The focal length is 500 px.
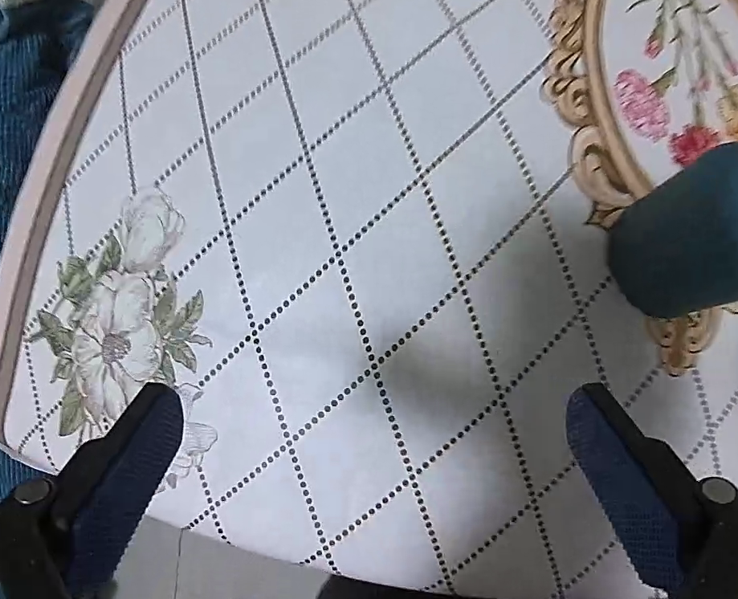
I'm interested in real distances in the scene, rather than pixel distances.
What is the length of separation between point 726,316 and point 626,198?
97 millimetres

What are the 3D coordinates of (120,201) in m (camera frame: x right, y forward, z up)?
(-0.160, 0.283, 0.059)

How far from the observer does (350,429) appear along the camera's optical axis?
25.4 centimetres

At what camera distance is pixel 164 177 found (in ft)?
0.923

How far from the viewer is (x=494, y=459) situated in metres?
0.244

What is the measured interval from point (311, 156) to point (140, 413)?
0.207 metres

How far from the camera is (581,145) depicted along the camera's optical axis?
257mm

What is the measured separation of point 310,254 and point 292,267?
12 millimetres

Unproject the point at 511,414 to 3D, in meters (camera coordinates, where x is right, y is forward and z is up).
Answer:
(0.074, 0.246, -0.062)

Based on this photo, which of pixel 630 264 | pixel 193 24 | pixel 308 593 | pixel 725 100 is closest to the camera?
pixel 630 264

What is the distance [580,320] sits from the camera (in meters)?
0.248

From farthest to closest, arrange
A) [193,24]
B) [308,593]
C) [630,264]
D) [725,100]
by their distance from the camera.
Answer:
[308,593] → [193,24] → [725,100] → [630,264]

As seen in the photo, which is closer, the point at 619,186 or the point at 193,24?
the point at 619,186

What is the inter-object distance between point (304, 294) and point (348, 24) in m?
0.175

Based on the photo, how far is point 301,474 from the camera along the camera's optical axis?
25.4 centimetres

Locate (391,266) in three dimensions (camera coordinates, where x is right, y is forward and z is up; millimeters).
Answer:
(12, 261, 17)

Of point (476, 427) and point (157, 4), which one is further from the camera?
point (157, 4)

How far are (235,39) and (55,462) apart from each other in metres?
0.310

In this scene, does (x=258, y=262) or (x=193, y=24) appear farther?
(x=193, y=24)

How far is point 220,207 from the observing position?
0.275 metres

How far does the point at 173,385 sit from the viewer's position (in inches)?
10.49

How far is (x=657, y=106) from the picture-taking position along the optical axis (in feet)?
0.835

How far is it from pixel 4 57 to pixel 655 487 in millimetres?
879
